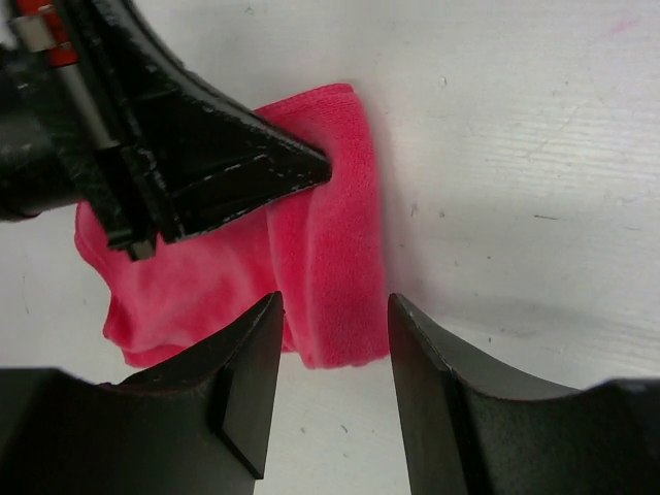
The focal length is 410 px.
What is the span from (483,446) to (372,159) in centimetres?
16.8

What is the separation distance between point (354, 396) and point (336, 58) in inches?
7.76

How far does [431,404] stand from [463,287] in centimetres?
13.7

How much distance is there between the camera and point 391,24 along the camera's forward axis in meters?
0.21

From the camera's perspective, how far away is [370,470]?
0.25m

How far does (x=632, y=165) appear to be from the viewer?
0.17 meters

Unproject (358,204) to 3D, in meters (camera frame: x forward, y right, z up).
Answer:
(0.204, 0.010, 0.025)

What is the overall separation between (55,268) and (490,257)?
1.242 ft

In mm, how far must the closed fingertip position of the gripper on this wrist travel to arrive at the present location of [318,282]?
55

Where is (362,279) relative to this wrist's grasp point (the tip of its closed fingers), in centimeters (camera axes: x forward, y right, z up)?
(5.6, 1.4, 0.5)

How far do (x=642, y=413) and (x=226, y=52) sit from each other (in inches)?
11.13

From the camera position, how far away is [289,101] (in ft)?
0.69

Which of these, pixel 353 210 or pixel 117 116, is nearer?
pixel 117 116

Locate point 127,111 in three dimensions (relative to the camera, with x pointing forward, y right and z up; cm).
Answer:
(14.5, -7.6, 5.1)

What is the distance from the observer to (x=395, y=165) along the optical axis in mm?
218

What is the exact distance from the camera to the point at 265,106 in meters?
0.21

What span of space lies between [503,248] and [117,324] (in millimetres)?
269

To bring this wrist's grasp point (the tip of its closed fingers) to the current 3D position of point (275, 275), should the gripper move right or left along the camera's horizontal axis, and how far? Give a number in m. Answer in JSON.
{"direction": "left", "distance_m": 0.032}

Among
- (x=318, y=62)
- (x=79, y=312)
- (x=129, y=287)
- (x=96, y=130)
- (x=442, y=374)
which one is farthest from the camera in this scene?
(x=79, y=312)

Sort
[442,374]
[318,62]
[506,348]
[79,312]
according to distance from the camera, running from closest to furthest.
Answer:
[442,374]
[506,348]
[318,62]
[79,312]

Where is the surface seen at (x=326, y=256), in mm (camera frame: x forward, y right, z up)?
(203, -6, -1)

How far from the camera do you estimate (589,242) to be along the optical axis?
0.598 ft

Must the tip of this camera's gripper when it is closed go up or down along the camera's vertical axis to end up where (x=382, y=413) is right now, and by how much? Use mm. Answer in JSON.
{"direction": "down", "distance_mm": 76}

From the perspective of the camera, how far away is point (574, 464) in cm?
3.9

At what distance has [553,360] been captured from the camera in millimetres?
195

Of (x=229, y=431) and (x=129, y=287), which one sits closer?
(x=229, y=431)
